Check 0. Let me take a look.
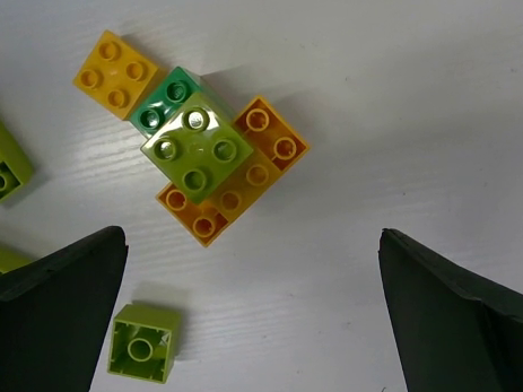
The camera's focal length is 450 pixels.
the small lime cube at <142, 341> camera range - 242 mm
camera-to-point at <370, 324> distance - 246 mm
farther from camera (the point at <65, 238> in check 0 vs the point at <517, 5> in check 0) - The point at <65, 238> in check 0
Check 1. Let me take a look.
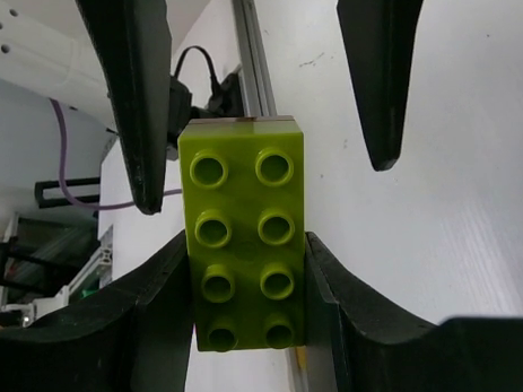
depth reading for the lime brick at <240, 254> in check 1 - 121 mm
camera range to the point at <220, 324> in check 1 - 124 mm
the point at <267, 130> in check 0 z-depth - 188 mm
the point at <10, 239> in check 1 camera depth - 2458 mm
